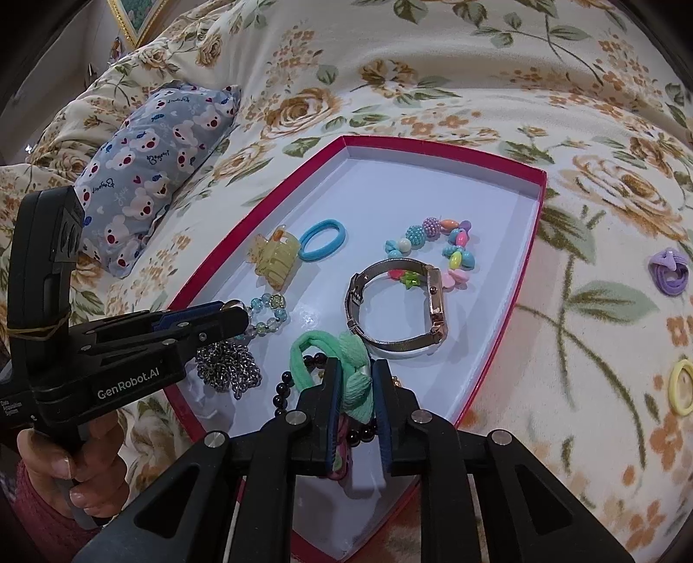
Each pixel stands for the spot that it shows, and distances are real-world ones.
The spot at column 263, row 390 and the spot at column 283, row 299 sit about 66 mm from each other.
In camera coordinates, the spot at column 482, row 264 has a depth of 157 mm.
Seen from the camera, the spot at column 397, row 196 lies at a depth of 214 mm.
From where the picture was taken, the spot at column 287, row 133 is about 428 mm away.
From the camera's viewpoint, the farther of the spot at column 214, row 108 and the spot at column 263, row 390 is the spot at column 214, row 108.
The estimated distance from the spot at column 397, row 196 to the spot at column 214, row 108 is 613 mm.
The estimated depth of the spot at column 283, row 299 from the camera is 186 mm.
